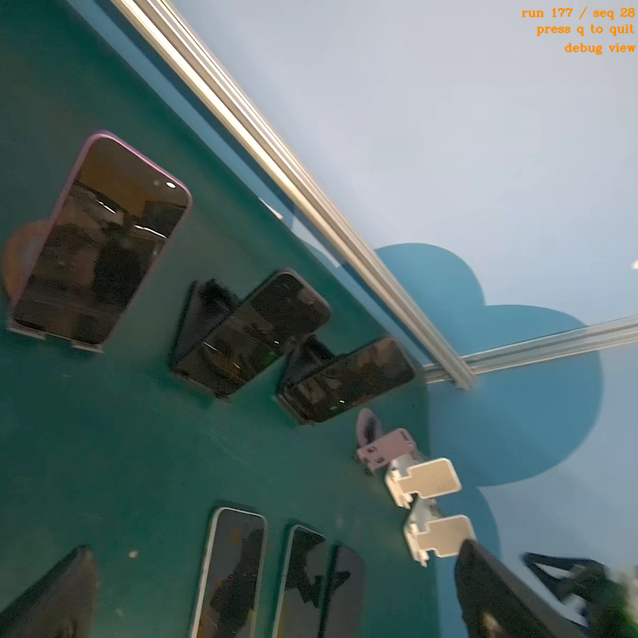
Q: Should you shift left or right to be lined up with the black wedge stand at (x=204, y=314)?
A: left
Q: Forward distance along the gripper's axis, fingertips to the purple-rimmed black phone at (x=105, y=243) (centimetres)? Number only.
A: 17.1
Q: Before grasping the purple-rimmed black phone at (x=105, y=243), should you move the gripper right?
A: no
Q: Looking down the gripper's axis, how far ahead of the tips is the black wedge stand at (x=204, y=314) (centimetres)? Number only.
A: 29.8
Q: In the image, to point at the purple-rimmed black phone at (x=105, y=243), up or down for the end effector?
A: up
